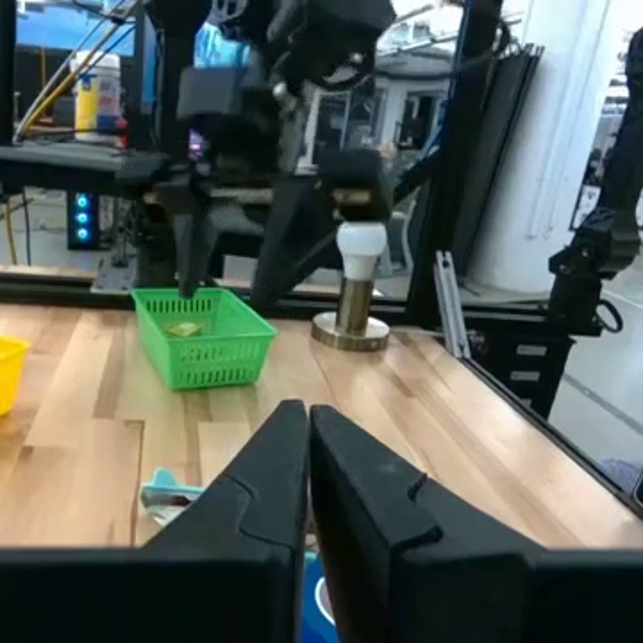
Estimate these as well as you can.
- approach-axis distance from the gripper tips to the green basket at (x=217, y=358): 41.4 cm
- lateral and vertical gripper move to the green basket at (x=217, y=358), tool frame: 4.8 cm left, 16.1 cm down
